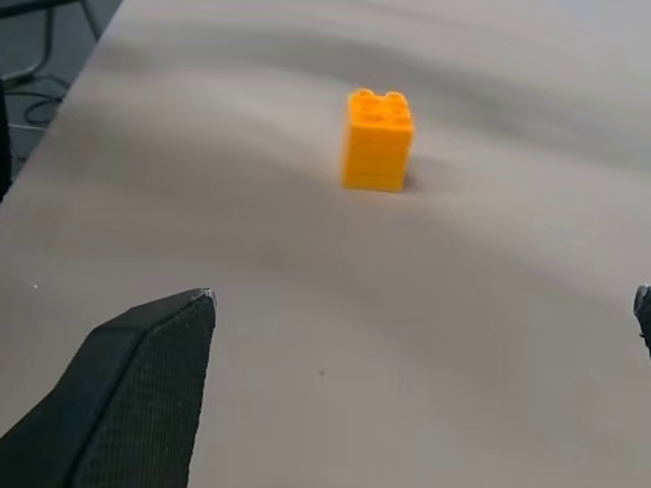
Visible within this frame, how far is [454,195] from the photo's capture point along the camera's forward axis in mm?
324

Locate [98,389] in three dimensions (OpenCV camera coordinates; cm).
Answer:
(-2.4, 1.6, 6.7)

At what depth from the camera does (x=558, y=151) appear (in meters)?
0.382

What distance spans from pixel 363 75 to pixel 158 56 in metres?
0.132

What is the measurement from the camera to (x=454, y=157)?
0.354 m

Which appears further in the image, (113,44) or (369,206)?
(113,44)

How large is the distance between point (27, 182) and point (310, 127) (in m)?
0.149

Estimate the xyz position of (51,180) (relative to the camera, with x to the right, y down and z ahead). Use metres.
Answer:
(-0.125, -0.029, 0.290)

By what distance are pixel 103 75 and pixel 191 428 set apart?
32.1cm

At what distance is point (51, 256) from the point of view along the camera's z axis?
25.5cm

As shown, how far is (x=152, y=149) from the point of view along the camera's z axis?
31.6cm

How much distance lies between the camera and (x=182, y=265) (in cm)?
25.6

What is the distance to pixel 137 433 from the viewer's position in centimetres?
7.1

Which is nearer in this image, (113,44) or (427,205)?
(427,205)

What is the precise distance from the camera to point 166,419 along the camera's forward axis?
3.16 inches

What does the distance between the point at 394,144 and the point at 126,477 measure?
0.842ft

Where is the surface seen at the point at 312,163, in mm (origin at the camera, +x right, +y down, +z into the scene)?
(-7, -43, 327)

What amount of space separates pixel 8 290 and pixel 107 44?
0.698 ft

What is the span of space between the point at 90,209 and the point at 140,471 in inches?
8.88

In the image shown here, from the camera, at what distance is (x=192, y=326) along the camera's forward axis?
0.092m
